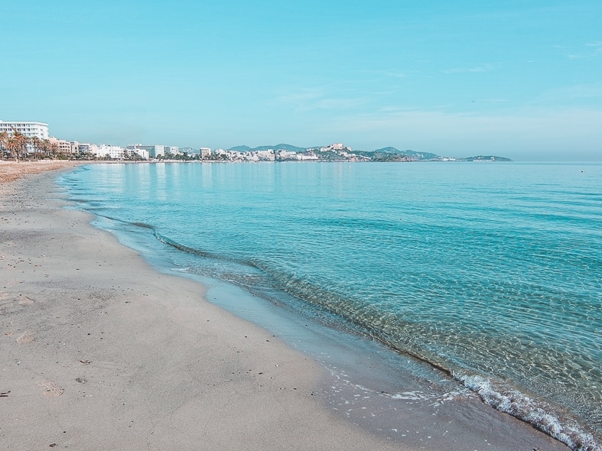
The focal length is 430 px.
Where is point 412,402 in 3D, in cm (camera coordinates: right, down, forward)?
(177, 279, 669)

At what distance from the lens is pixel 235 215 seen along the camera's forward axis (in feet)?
106

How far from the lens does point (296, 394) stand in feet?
22.2

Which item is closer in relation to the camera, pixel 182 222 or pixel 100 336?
pixel 100 336

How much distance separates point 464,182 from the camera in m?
70.6

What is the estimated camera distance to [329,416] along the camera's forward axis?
6.16 meters

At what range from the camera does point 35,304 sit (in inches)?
398

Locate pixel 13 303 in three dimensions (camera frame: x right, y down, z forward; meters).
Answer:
(-6.56, 1.78, 10.11)

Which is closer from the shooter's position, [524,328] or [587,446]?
[587,446]

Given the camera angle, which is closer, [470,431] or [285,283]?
[470,431]

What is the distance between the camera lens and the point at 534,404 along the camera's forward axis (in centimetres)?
675

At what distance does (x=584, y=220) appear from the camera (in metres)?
26.5

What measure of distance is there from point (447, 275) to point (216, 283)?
772 centimetres

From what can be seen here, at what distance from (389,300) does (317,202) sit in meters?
31.5

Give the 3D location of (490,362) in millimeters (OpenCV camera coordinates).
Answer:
(3702, 2676, 8217)

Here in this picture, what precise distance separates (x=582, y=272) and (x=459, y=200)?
87.5 ft

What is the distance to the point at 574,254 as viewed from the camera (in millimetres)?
17330

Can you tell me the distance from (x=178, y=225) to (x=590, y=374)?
23.8 meters

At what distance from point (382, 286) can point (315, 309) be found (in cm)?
287

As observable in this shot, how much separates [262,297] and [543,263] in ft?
36.1

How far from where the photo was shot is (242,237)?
22.8 meters

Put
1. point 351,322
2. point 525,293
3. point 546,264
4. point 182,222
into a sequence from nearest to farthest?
1. point 351,322
2. point 525,293
3. point 546,264
4. point 182,222

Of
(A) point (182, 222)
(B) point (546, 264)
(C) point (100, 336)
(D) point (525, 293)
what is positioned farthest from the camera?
(A) point (182, 222)
